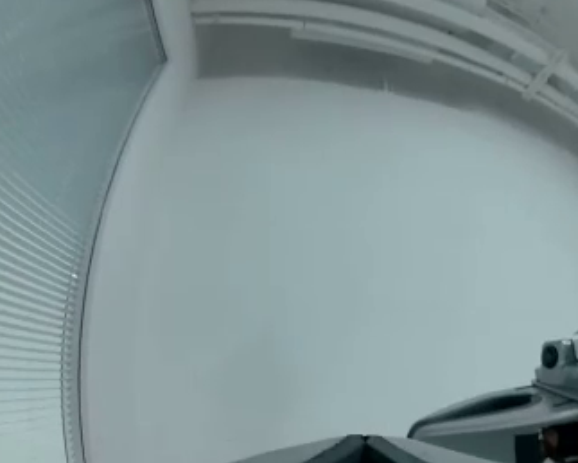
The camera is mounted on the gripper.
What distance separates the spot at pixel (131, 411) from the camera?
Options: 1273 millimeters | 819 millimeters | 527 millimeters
819 millimeters
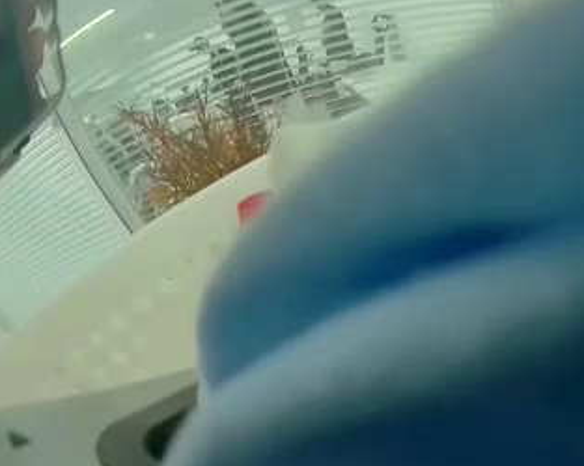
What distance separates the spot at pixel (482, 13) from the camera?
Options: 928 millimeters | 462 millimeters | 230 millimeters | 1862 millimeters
462 millimeters
